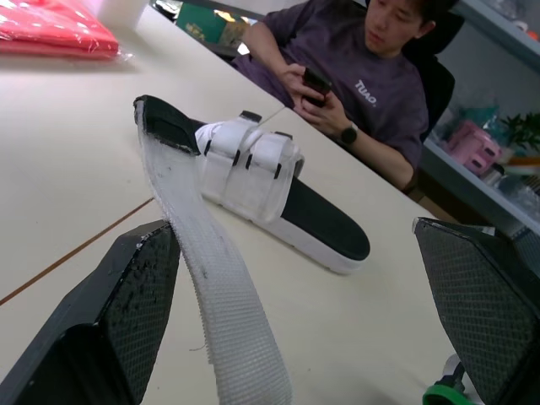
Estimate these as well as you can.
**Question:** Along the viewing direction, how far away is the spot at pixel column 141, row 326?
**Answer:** about 3 in

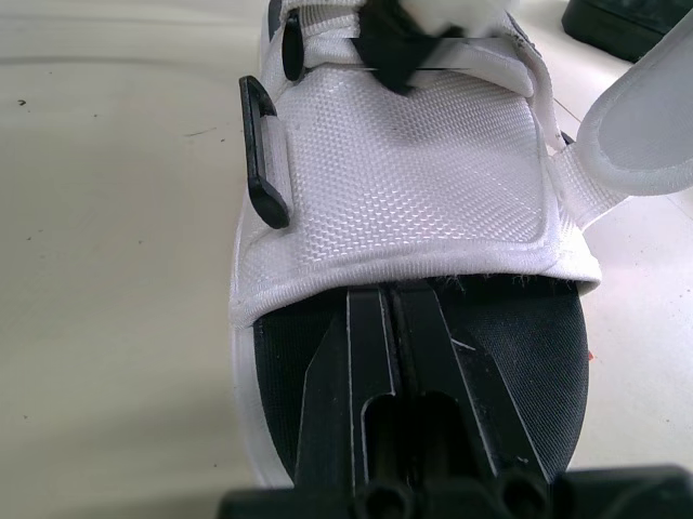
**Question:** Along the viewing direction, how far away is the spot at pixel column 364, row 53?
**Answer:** about 4 in

